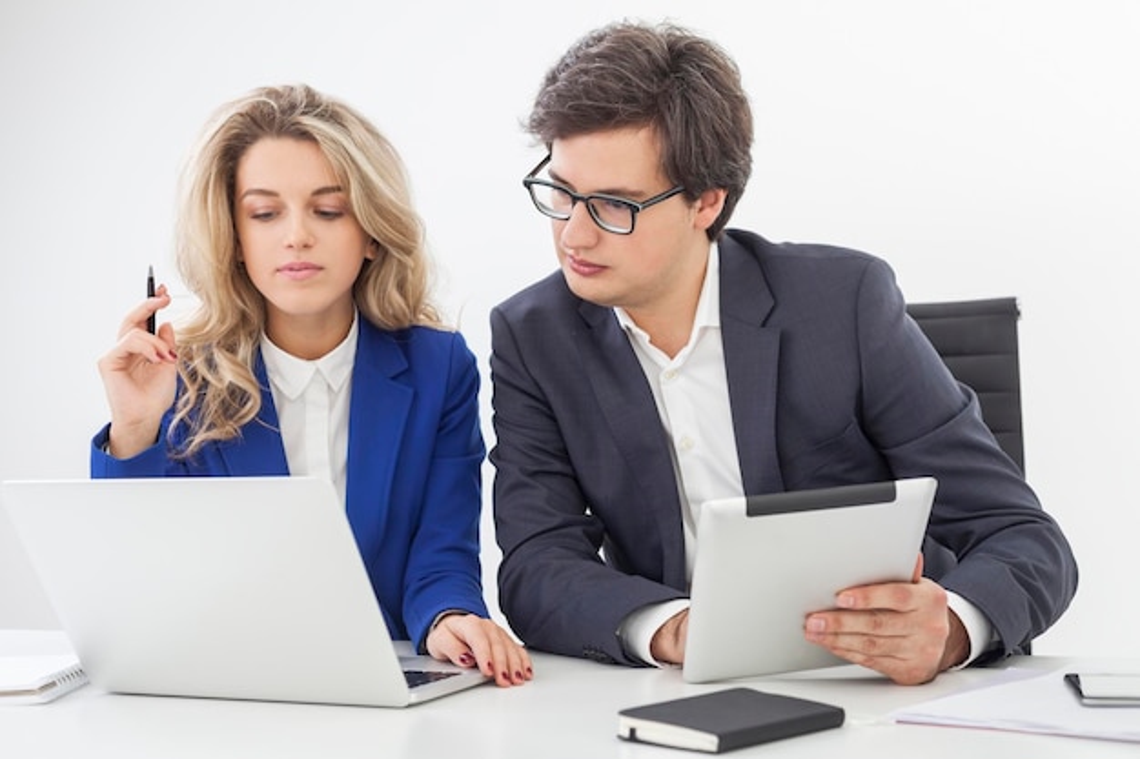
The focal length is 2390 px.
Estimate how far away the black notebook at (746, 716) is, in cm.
185.5
